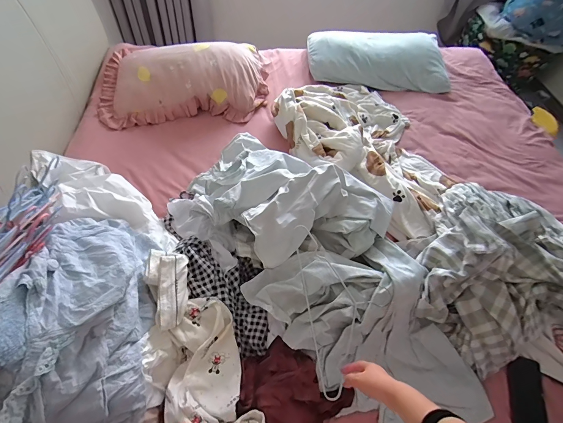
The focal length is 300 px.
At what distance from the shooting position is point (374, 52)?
4.808 ft

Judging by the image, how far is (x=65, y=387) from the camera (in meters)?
0.53

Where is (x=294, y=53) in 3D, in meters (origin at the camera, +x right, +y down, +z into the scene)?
(0.064, -0.850, 1.582)

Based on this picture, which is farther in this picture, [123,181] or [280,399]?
[123,181]

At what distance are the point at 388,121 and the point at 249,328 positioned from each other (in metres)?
1.03

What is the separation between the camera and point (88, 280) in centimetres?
59.8

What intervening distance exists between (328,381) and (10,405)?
62.8 cm

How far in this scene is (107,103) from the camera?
118.1cm

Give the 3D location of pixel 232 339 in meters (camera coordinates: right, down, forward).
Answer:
(-0.123, 0.308, 0.731)

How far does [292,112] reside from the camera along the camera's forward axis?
1120 millimetres

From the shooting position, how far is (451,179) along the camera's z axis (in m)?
1.17

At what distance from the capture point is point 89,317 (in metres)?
0.55

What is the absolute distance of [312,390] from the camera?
2.390 feet

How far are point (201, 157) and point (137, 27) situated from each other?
1.58 meters

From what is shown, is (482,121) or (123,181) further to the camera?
(482,121)

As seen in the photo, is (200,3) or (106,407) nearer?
(106,407)

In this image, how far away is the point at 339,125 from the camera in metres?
1.15

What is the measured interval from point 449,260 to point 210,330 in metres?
0.62

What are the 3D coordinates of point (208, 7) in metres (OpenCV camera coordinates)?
(-0.522, -1.442, 2.010)

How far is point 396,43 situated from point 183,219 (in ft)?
4.47

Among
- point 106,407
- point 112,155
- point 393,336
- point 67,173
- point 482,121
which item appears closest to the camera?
point 106,407

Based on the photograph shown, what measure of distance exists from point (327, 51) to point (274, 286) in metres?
1.21

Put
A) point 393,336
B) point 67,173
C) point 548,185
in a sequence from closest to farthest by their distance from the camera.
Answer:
point 393,336 → point 67,173 → point 548,185
